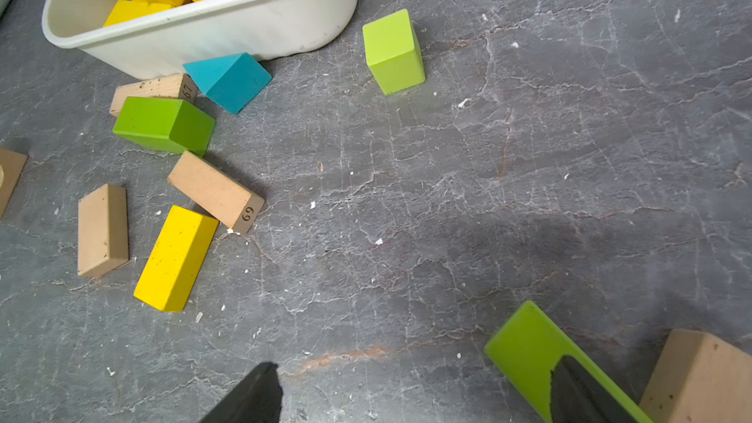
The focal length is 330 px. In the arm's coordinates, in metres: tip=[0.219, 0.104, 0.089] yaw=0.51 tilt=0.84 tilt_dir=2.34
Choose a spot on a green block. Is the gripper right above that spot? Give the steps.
Green block: at (393, 51)
Where the gripper would land: (455, 361)
Error right in the image: about -0.025 m
Error up in the image: about 0.157 m
Image right, in the arm's axes = (cos(yaw), sin(yaw)) = (cos(0.51), sin(0.51)) = (0.873, 0.488)
Image up, in the arm's axes = (-sin(yaw), cos(yaw)) = (-0.488, 0.873)
Move = error right * image right + error up * image up = -0.025 * (0.873, 0.488) + 0.157 * (-0.488, 0.873) = (-0.098, 0.125) m
New position = tip + move = (0.219, 0.104) + (-0.098, 0.125) = (0.121, 0.229) m
Distance to move = sqrt((-0.098)^2 + 0.125^2) = 0.159 m
Lined up (within 0.02 m)? 0.159 >= 0.02, so no
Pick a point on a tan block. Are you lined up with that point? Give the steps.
Tan block: at (719, 401)
Where the gripper would land: (455, 361)
Error right in the image: about 0.097 m
Error up in the image: about -0.006 m
Image right, in the arm's axes = (cos(yaw), sin(yaw)) = (cos(0.51), sin(0.51)) = (0.873, 0.488)
Image up, in the arm's axes = (-sin(yaw), cos(yaw)) = (-0.488, 0.873)
Move = error right * image right + error up * image up = 0.097 * (0.873, 0.488) + (-0.006) * (-0.488, 0.873) = (0.088, 0.042) m
New position = tip + move = (0.219, 0.104) + (0.088, 0.042) = (0.307, 0.146) m
Distance to move = sqrt(0.088^2 + 0.042^2) = 0.098 m
Lined up (within 0.02 m)? 0.098 >= 0.02, so no
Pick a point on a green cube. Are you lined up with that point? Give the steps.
Green cube: at (163, 123)
Where the gripper would land: (455, 361)
Error right in the image: about -0.196 m
Error up in the image: about 0.138 m
Image right, in the arm's axes = (cos(yaw), sin(yaw)) = (cos(0.51), sin(0.51)) = (0.873, 0.488)
Image up, in the arm's axes = (-sin(yaw), cos(yaw)) = (-0.488, 0.873)
Move = error right * image right + error up * image up = -0.196 * (0.873, 0.488) + 0.138 * (-0.488, 0.873) = (-0.238, 0.025) m
New position = tip + move = (0.219, 0.104) + (-0.238, 0.025) = (-0.019, 0.129) m
Distance to move = sqrt((-0.238)^2 + 0.025^2) = 0.239 m
Lined up (within 0.02 m)? 0.239 >= 0.02, so no
